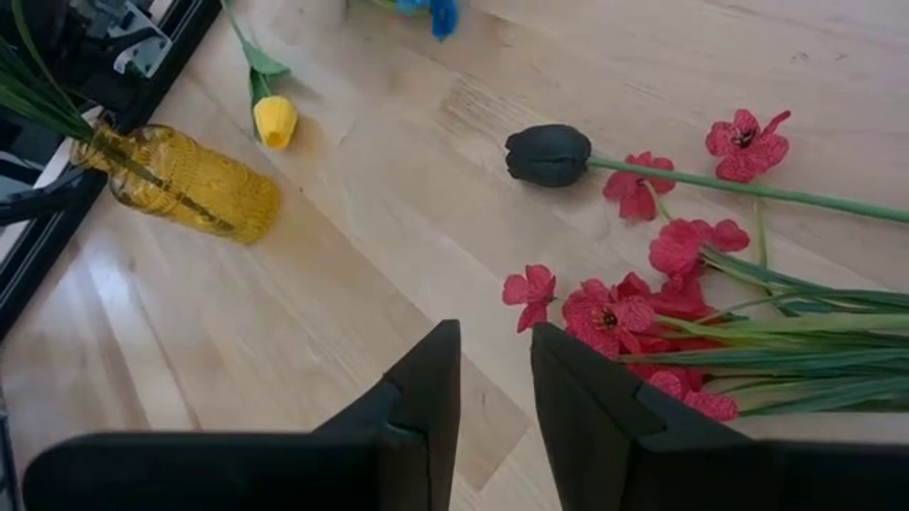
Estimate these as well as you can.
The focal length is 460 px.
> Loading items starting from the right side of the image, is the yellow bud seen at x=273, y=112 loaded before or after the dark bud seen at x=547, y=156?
After
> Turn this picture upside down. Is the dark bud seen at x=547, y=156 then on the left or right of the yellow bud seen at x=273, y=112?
Left
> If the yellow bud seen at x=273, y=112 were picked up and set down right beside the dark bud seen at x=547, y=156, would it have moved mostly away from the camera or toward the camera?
Toward the camera
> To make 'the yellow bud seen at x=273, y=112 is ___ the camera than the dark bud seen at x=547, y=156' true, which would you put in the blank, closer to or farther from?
Farther from
